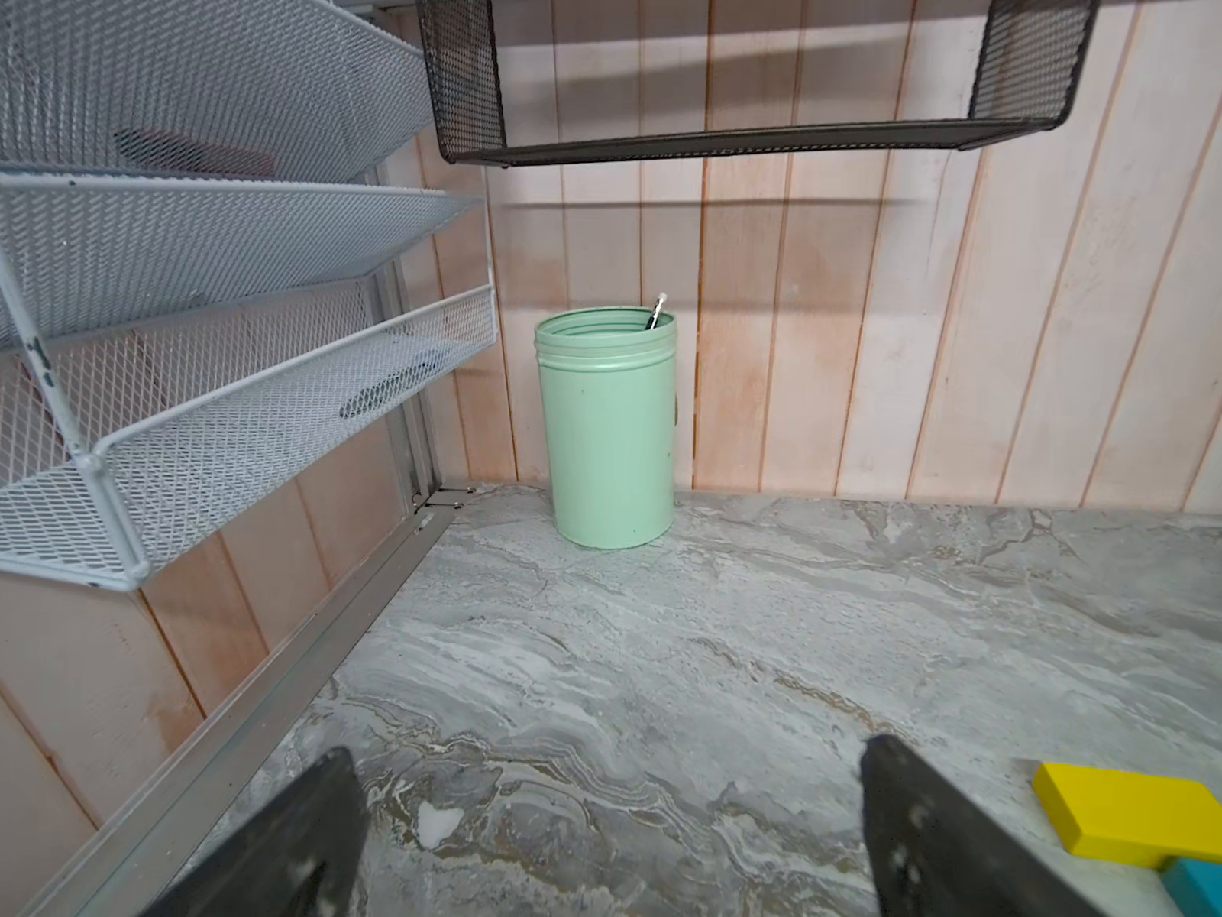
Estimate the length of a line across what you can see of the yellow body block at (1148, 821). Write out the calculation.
Real size ≈ 3.5 cm
Endpoints: (1143, 866), (1154, 776)
Size in the image = √((1154 − 1143)² + (866 − 776)²) = 91 px
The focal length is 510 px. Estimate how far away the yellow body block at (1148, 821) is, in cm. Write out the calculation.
Depth = focal length × real size ÷ size in the image = 510 × 3.5 ÷ 91 = 19.6 cm
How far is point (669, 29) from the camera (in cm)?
38.4
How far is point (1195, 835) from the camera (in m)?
0.202
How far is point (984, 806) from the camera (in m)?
0.229
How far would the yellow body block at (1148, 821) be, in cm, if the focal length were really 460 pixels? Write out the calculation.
Depth = focal length × real size ÷ size in the image = 460 × 3.5 ÷ 91 = 17.7 cm
